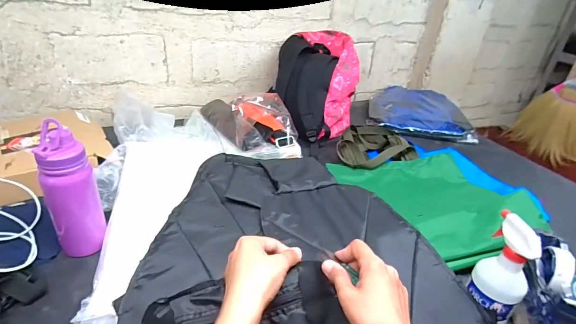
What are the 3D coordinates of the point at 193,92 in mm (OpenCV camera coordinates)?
(-330, -242, 1155)

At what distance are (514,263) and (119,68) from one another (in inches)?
43.95

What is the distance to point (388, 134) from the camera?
1.037 metres

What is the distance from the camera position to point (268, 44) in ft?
3.894

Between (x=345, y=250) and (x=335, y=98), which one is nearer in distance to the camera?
(x=345, y=250)

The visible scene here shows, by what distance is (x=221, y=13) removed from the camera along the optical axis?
3.526 feet

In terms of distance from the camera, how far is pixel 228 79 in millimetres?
1188

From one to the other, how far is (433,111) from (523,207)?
63.7cm

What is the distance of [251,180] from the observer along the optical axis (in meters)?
0.735

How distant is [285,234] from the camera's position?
62.8cm

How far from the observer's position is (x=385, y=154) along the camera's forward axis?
2.998ft

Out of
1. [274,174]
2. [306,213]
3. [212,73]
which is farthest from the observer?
[212,73]

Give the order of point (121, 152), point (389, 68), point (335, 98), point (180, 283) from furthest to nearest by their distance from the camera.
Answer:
point (389, 68) → point (335, 98) → point (121, 152) → point (180, 283)

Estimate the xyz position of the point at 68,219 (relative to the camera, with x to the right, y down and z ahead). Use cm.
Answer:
(-38.7, 10.2, 58.8)

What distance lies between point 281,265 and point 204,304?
12.1 centimetres

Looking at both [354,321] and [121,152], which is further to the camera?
[121,152]

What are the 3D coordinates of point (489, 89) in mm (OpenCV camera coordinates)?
(1107, -398, 1796)

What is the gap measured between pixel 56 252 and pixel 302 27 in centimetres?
99.5

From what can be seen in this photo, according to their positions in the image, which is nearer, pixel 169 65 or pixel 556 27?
pixel 169 65

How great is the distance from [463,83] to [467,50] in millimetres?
191

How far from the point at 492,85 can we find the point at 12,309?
2.111m

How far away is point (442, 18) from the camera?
1348 millimetres

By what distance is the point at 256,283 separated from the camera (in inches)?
12.61
